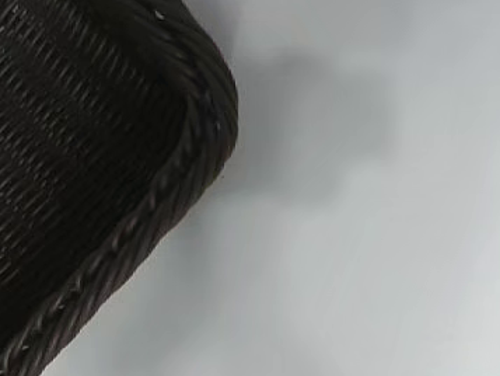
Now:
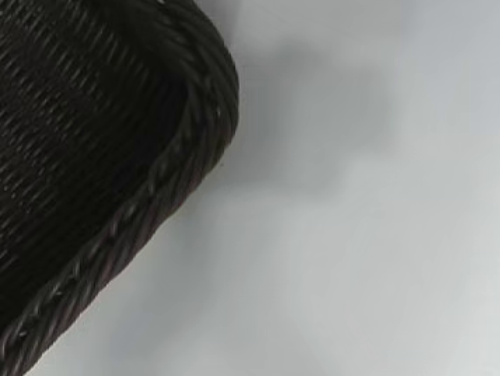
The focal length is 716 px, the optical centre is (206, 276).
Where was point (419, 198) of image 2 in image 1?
[419, 208]
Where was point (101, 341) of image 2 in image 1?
[104, 353]
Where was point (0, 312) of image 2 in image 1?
[3, 324]
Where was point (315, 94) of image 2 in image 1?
[315, 106]
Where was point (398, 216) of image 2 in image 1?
[398, 226]
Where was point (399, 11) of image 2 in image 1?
[397, 23]
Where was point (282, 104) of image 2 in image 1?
[281, 116]
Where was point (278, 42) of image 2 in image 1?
[277, 55]
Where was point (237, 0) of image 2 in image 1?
[236, 14]
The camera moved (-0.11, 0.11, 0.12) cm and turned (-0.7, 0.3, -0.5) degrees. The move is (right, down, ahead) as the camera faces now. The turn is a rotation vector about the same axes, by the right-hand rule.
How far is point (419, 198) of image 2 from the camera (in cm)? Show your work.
Match in image 1: (419, 208)
Lens distortion: small
Corrected for the turn = (419, 208) rotated by (0.7, -0.3, 0.5) degrees = (416, 201)
Parallax in x = 416 - 419 = -3 px, too small to triangulate
Estimated depth ≈ 29.4 cm
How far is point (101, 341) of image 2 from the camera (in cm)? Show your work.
Match in image 1: (104, 353)
Lens distortion: small
Corrected for the turn = (104, 353) rotated by (0.7, -0.3, 0.5) degrees = (100, 343)
Parallax in y = 343 - 341 = 2 px, too small to triangulate
Estimated depth ≈ 34.1 cm
